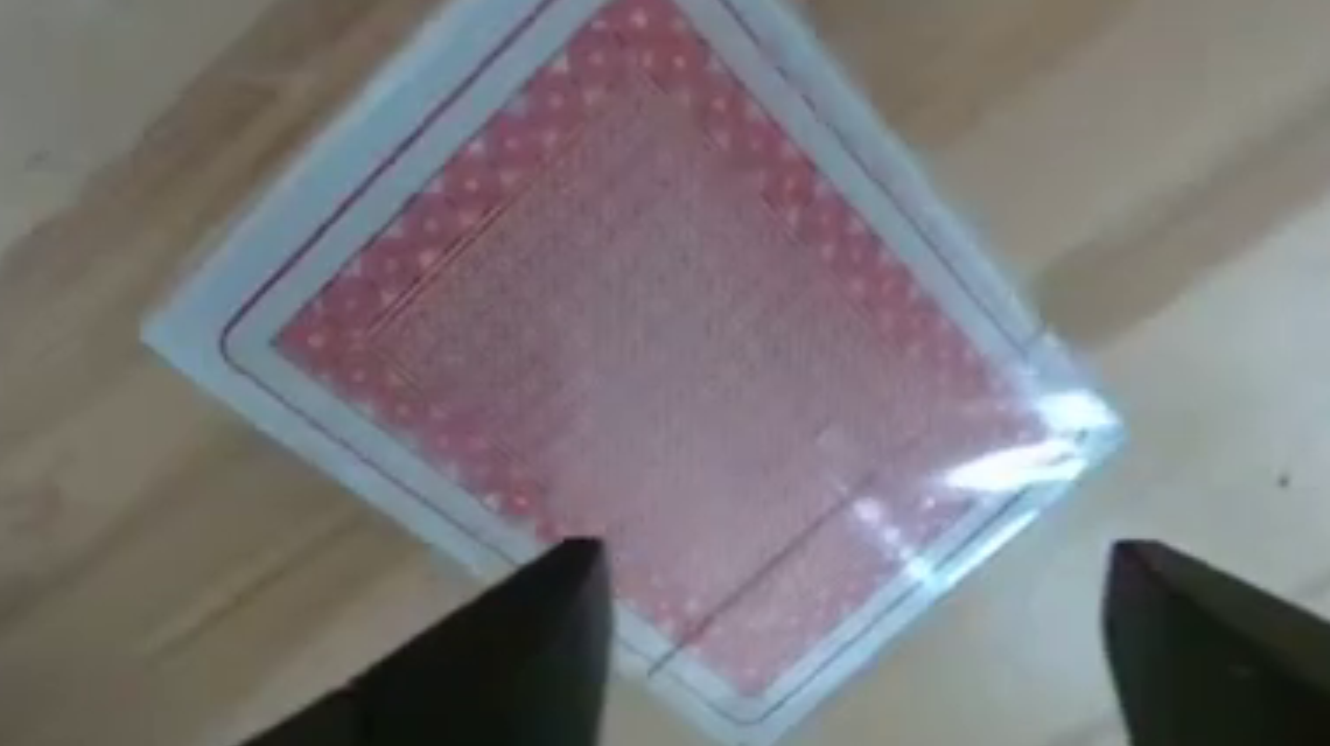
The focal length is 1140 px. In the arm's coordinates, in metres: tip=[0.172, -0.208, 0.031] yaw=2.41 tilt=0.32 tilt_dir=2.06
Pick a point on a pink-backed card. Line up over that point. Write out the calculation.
Pink-backed card: at (638, 334)
Going straight down, the gripper lands at: (734, 388)
Gap right in the image ≈ -0.012 m
Gap up in the image ≈ 0.009 m
Image right, in the arm's axes = (cos(yaw), sin(yaw)) = (cos(2.41), sin(2.41)) = (-0.744, 0.668)
Image up, in the arm's axes = (-sin(yaw), cos(yaw)) = (-0.668, -0.744)
Move = gap right · image right + gap up · image up = -0.012 · (-0.744, 0.668) + 0.009 · (-0.668, -0.744) = (0.003, -0.015) m
New position = tip + move = (0.172, -0.208) + (0.003, -0.015) = (0.175, -0.223) m
Length of the move = √(0.003² + (-0.015)²) = 0.015 m
Lined up before the move (within 0.02 m)? 0.015 < 0.02, so yes
